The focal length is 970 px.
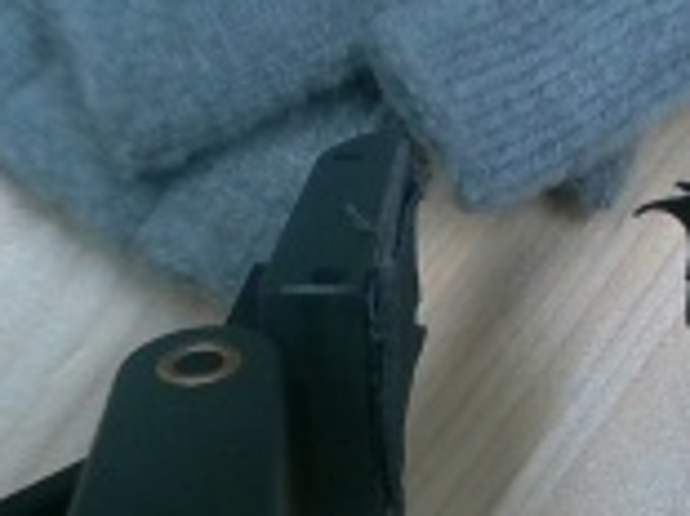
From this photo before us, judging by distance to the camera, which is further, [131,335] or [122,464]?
[131,335]

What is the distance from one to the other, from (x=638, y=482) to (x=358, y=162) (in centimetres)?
6.4

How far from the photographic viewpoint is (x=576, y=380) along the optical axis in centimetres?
13.2

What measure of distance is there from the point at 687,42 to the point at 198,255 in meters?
0.071

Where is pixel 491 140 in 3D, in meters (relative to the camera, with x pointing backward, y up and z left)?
(-0.123, 0.015, -0.019)

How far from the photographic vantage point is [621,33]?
125 millimetres

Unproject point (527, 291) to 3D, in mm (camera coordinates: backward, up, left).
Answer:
(-135, -5, -26)

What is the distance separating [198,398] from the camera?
7.2cm

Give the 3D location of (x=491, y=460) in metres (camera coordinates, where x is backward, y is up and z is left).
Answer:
(-0.129, -0.027, -0.020)

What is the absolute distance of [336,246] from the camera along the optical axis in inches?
3.24

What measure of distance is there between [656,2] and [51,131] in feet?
0.268

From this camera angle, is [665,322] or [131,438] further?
[665,322]

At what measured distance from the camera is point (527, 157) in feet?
0.405

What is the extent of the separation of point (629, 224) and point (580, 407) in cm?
2.8

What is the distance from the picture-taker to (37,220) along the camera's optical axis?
0.136 metres

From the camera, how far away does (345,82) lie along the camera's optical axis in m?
0.131

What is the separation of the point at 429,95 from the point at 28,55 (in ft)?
0.174

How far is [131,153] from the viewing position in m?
0.125

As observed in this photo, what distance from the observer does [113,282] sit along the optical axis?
0.439 ft

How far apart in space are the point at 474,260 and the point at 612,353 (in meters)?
0.024

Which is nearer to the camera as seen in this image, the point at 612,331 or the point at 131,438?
the point at 131,438
